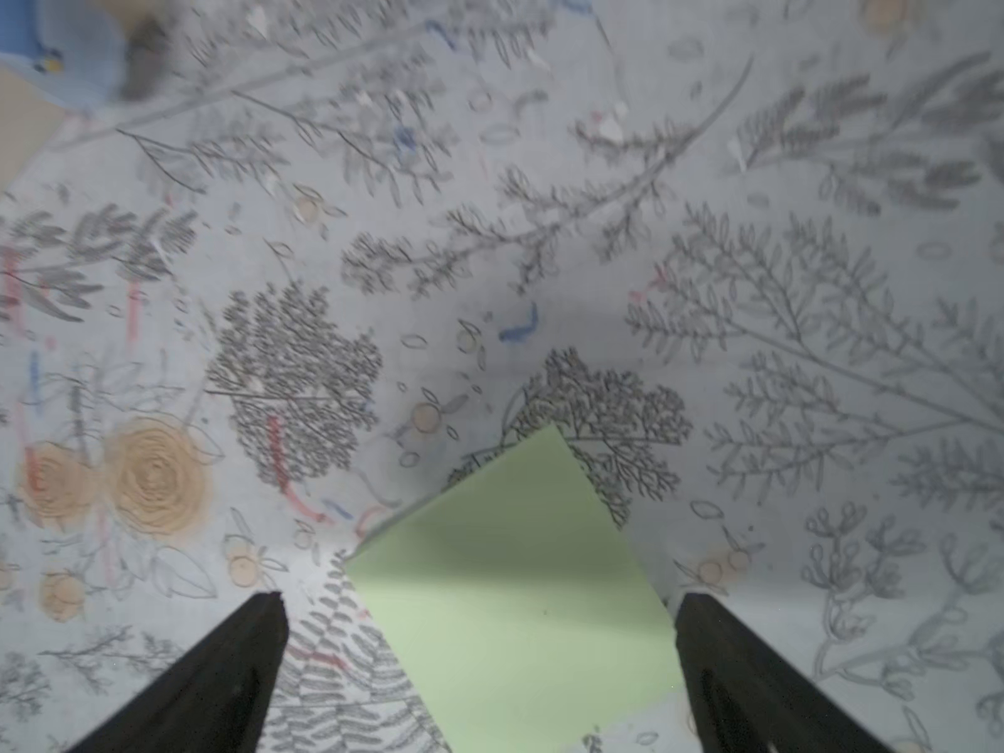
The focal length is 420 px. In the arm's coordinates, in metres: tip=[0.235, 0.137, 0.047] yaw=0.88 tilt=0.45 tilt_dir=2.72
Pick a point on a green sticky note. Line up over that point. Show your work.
Green sticky note: at (521, 618)
Where the gripper would land: (495, 563)
Offset right in the picture: about 0.008 m
Offset up in the picture: about -0.014 m
Picture right, in the arm's axes = (cos(yaw), sin(yaw)) = (cos(0.88), sin(0.88)) = (0.637, 0.771)
Picture up, in the arm's axes = (-sin(yaw), cos(yaw)) = (-0.771, 0.637)
Move = offset right * picture right + offset up * picture up = 0.008 * (0.637, 0.771) + (-0.014) * (-0.771, 0.637) = (0.016, -0.003) m
Target = tip + move = (0.235, 0.137) + (0.016, -0.003) = (0.251, 0.134) m
Length of the move = sqrt(0.016^2 + (-0.003)^2) = 0.016 m
Already lined up (within 0.02 m)? 0.016 < 0.02, so yes
